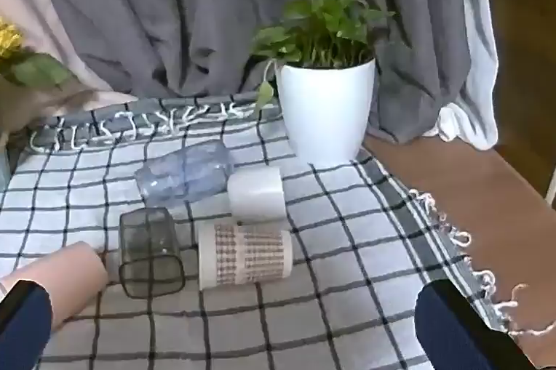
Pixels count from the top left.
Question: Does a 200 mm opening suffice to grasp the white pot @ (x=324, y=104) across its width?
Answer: Yes.

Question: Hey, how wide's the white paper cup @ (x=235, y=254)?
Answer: 56 mm.

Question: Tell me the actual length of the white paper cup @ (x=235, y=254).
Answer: 92 mm.

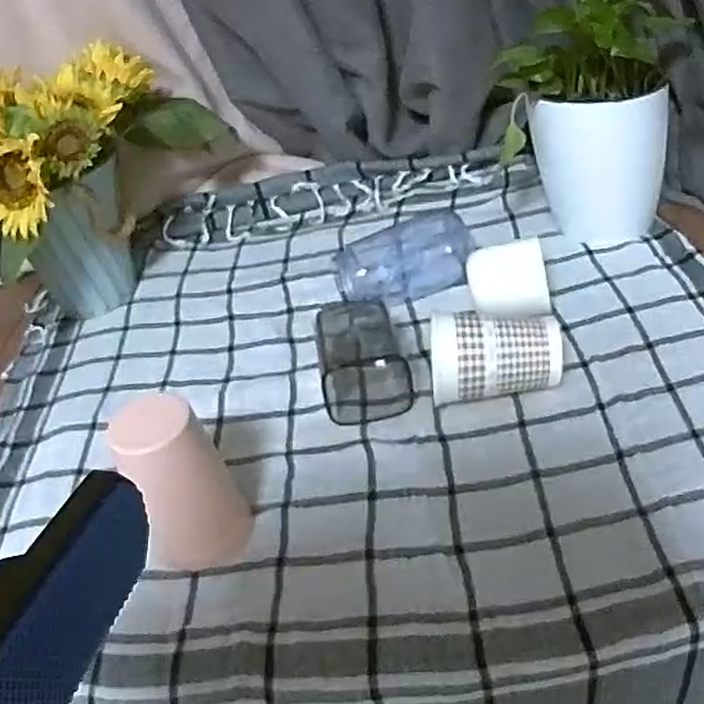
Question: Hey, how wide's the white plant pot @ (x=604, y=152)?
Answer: 118 mm.

